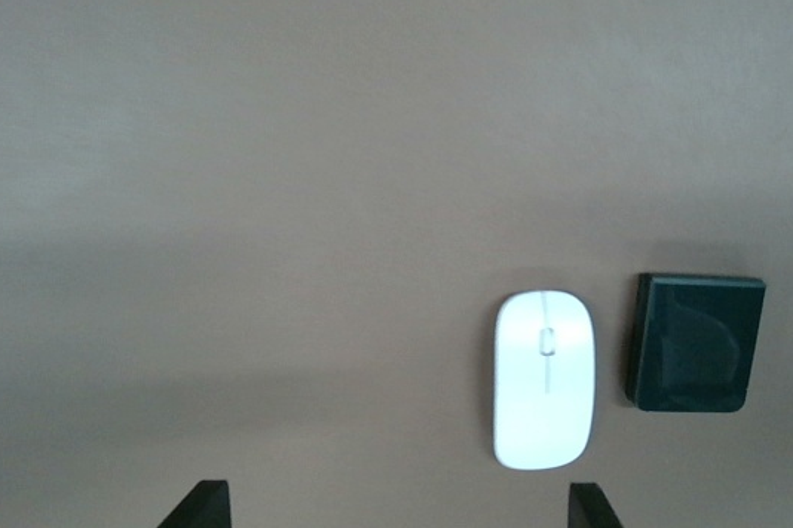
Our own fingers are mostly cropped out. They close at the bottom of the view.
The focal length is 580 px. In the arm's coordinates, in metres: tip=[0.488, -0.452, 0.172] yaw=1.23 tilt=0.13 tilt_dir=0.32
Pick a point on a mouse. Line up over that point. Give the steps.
Mouse: at (544, 338)
Where the gripper would land: (392, 345)
Error right in the picture ≈ 0.086 m
Error up in the picture ≈ 0.005 m
Picture right, in the arm's axes = (cos(yaw), sin(yaw)) = (cos(1.23), sin(1.23)) = (0.334, 0.942)
Picture up, in the arm's axes = (-sin(yaw), cos(yaw)) = (-0.942, 0.334)
Move = error right · picture right + error up · picture up = 0.086 · (0.334, 0.942) + 0.005 · (-0.942, 0.334) = (0.024, 0.083) m
New position = tip + move = (0.488, -0.452) + (0.024, 0.083) = (0.512, -0.369) m
Length of the move = √(0.024² + 0.083²) = 0.086 m
Lined up already (within 0.02 m)? 0.086 ≥ 0.02, so no
